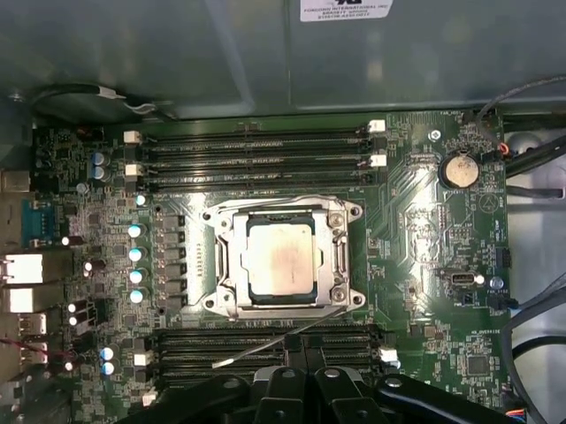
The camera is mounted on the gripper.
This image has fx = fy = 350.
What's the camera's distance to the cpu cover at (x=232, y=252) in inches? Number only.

8.6

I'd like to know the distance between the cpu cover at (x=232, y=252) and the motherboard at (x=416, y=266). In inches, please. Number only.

4.6

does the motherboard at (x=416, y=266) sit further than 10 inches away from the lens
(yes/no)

No.

